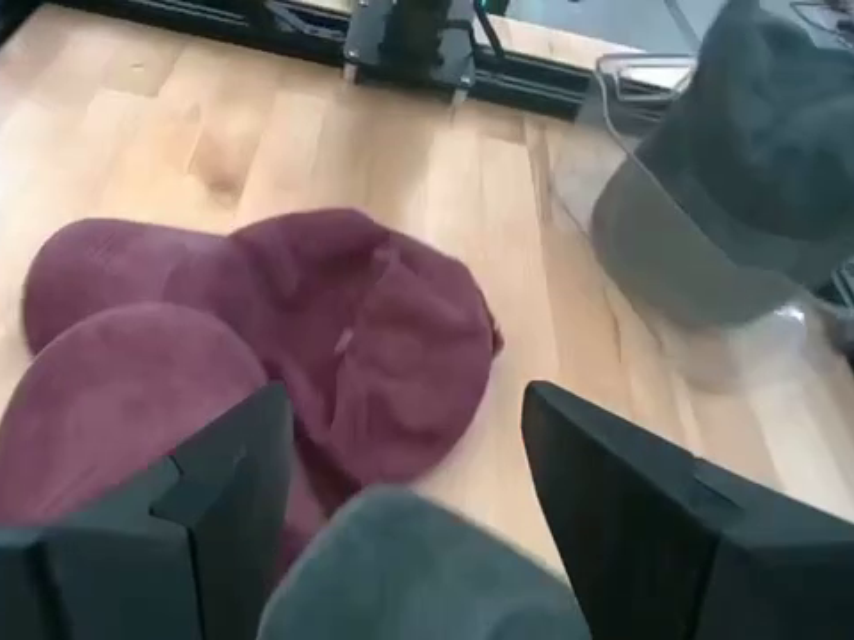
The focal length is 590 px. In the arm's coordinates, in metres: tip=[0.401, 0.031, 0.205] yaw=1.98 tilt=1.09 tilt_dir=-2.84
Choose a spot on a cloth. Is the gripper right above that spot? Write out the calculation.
Cloth: pixel (404, 576)
Going straight down, the gripper lands: below the picture
Offset right in the picture ≈ 0.044 m
Offset up in the picture ≈ 0.021 m
Picture right, in the arm's axes = (cos(yaw), sin(yaw)) = (cos(1.98), sin(1.98)) = (-0.398, 0.917)
Picture up, in the arm's axes = (-sin(yaw), cos(yaw)) = (-0.917, -0.398)
Move = offset right * picture right + offset up * picture up = 0.044 * (-0.398, 0.917) + 0.021 * (-0.917, -0.398) = (-0.037, 0.032) m
Target = tip + move = (0.401, 0.031) + (-0.037, 0.032) = (0.364, 0.063) m
Distance to move = sqrt((-0.037)^2 + 0.032^2) = 0.049 m
Lined up (within 0.02 m)? 0.049 >= 0.02, so no
